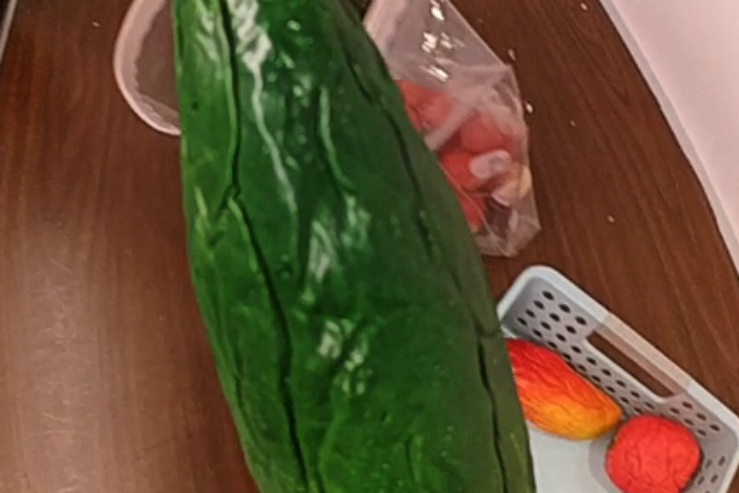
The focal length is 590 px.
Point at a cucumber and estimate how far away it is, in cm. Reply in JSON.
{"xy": [341, 288], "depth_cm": 6.1}
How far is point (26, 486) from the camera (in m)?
0.320
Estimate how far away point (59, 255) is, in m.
0.402
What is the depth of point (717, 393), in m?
0.465
